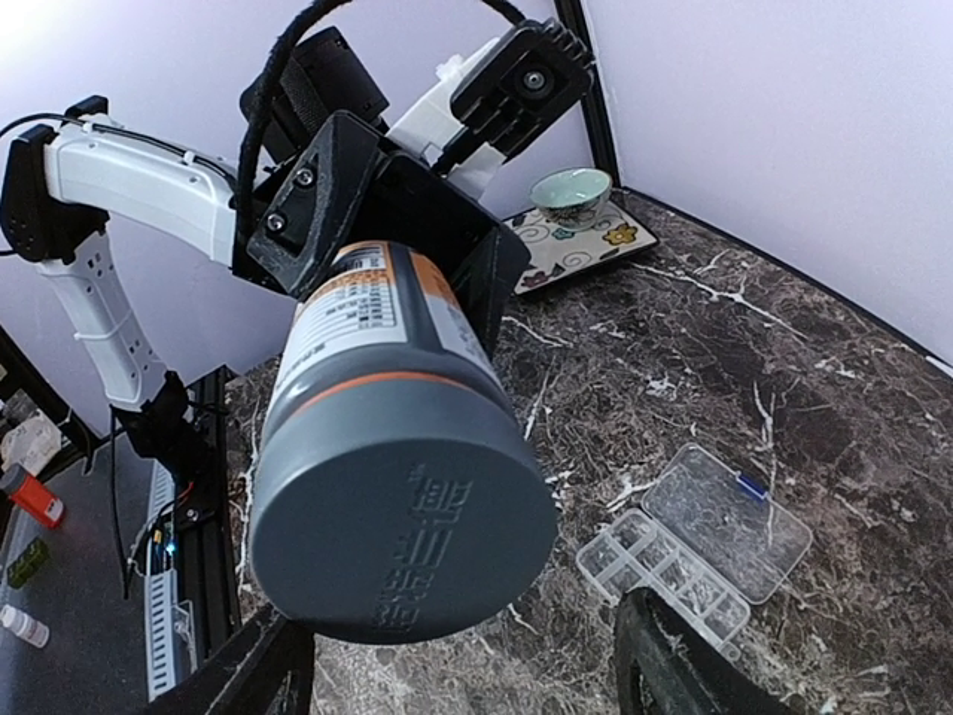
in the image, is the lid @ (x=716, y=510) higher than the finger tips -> Yes.
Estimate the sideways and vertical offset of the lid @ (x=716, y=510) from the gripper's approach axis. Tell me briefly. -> You'd move 20.0 centimeters to the right and 17.4 centimeters down.
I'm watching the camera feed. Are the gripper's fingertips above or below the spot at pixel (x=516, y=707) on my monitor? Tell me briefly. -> In the 2D image, the gripper's fingertips are above the spot at pixel (x=516, y=707).
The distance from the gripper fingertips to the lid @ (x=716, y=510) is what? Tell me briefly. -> The lid @ (x=716, y=510) sits 33.8 centimeters from the gripper's fingertips.
